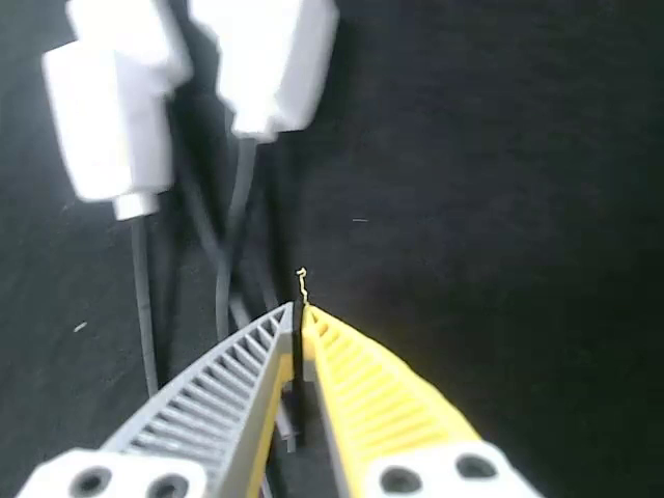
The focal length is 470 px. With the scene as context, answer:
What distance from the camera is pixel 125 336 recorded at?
0.558ft

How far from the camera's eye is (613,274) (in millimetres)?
128

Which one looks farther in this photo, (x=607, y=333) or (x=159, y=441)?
(x=607, y=333)

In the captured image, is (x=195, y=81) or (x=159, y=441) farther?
(x=195, y=81)

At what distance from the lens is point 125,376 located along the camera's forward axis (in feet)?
0.548

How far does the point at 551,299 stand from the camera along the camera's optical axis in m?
0.131

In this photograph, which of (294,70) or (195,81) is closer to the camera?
(294,70)

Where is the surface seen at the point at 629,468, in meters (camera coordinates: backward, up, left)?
(-0.118, -0.057, -0.078)

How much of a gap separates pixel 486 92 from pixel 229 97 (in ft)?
0.263

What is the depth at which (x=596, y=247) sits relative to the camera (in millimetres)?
130

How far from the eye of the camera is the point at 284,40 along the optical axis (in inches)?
5.59

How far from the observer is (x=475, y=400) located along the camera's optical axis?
13.2 cm

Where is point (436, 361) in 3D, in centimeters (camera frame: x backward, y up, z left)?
(-13.7, -3.5, -3.3)

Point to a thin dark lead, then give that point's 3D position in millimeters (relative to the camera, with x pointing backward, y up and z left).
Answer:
(298, 398), at (-146, -48, 7)

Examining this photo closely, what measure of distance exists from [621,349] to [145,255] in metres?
0.153

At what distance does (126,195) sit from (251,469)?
9.9 cm

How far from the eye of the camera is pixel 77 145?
0.150m

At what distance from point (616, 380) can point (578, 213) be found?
0.149 feet
